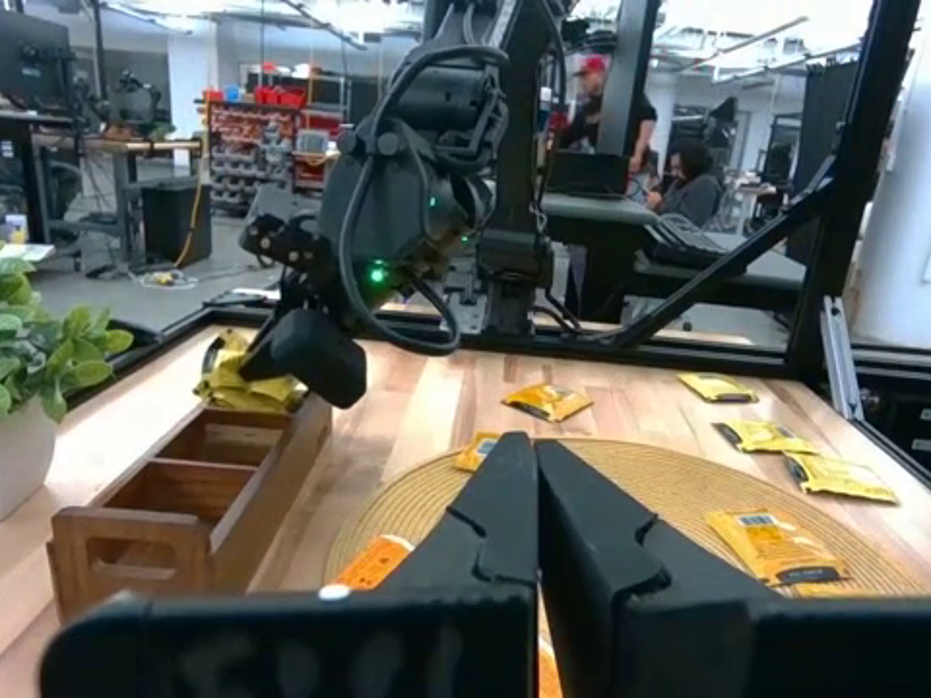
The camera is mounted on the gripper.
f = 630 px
How would you describe where the wooden box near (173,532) is, relative to the fingers, on all three gripper axes? In inches, please. Answer: 6.3in to the left, 5.0in down, 6.2in forward.
